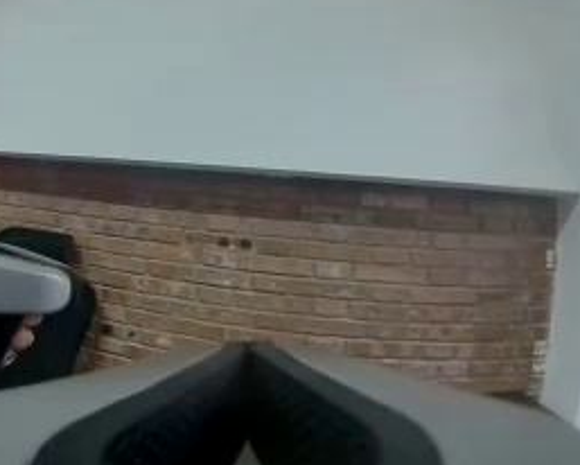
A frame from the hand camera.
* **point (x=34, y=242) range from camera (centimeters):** 101.0
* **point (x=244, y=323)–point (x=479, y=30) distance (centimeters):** 123.0
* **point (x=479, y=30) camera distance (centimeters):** 94.9
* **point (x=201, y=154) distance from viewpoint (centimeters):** 95.8
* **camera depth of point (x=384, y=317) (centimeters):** 107.5
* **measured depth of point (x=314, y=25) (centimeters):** 96.1
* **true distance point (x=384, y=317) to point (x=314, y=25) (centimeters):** 94.6
